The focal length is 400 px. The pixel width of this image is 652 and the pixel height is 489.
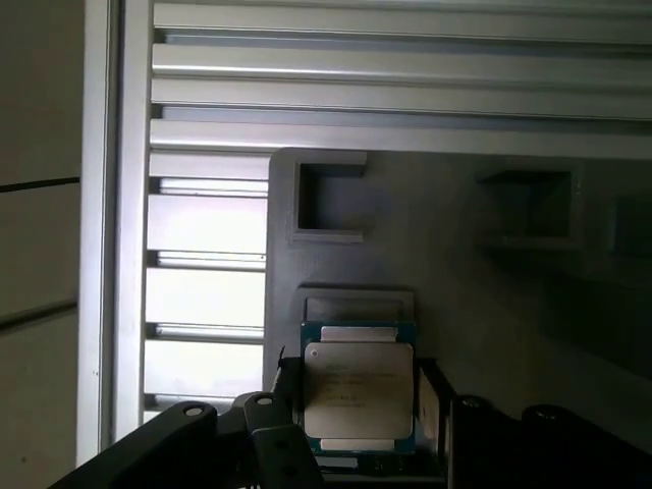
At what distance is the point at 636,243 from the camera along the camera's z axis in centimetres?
19.1

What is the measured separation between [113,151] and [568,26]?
252 mm

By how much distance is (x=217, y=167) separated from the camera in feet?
0.706

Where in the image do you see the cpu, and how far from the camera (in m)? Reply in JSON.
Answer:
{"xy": [359, 391], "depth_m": 0.153}

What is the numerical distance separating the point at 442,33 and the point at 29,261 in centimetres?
119.8

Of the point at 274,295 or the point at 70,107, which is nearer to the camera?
the point at 274,295

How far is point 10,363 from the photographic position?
1062 millimetres

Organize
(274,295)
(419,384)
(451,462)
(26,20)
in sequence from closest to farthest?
(451,462) → (419,384) → (274,295) → (26,20)

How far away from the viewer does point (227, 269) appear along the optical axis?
218mm

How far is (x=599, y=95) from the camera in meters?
0.211

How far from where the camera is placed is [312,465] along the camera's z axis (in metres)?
0.083

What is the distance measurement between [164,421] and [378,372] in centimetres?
8.1

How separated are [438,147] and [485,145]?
0.025 metres

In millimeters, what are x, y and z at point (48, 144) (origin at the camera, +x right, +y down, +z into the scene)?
(-726, -274, 1037)

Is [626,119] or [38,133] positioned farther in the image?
[38,133]

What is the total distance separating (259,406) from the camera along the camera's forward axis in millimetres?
112

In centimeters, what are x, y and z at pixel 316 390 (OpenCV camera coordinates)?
(-0.4, 5.4, 15.4)

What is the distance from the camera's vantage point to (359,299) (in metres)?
0.198
